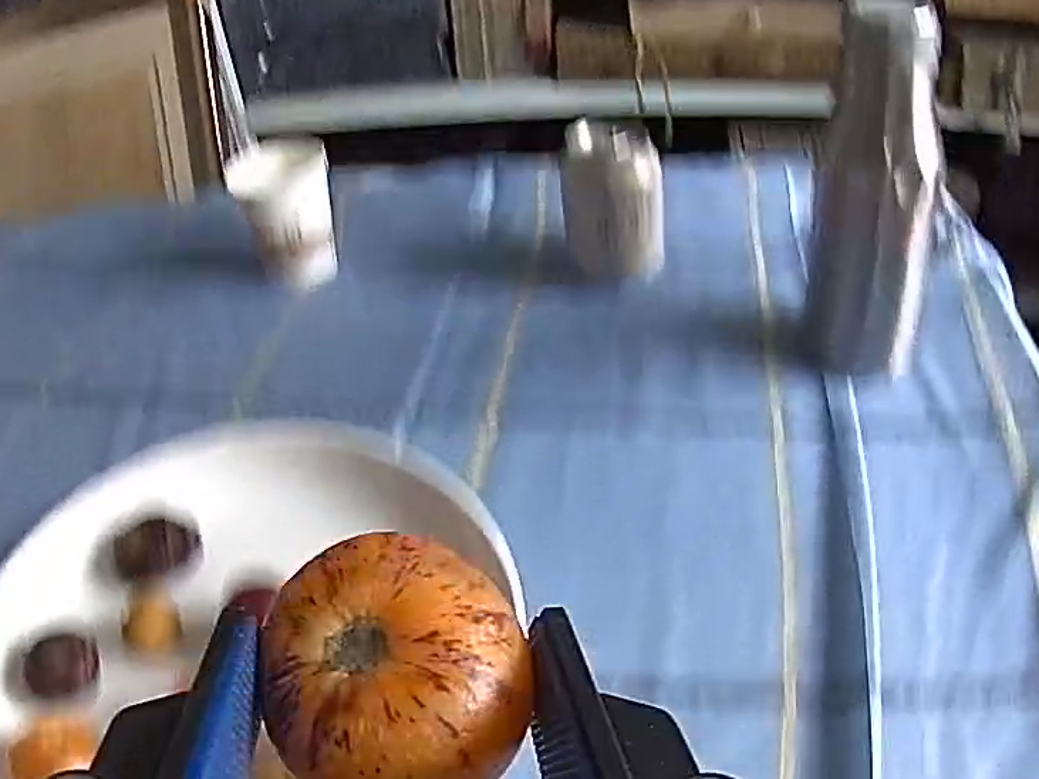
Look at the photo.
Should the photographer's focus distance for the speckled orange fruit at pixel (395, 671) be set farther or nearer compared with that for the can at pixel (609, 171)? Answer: nearer
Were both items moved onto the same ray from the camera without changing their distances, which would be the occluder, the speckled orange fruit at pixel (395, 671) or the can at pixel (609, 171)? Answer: the speckled orange fruit
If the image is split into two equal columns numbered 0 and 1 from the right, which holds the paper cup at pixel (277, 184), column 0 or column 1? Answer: column 1
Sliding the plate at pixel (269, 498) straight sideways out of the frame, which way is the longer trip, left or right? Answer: right
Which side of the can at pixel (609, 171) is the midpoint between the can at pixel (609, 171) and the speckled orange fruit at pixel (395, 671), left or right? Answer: left
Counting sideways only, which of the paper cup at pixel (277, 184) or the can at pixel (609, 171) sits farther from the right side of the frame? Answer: the paper cup
